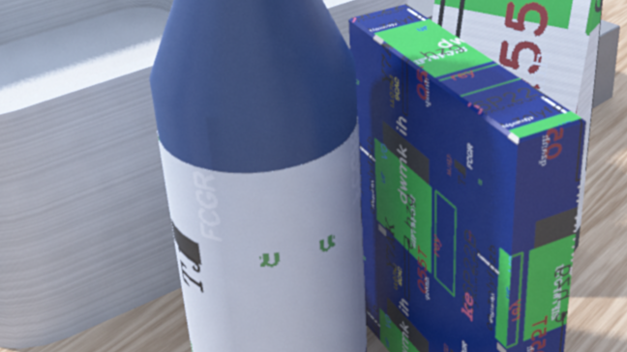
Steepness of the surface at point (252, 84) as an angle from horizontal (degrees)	66°
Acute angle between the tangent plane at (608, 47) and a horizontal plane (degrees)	90°
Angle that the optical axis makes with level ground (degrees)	32°
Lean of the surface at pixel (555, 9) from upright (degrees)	15°
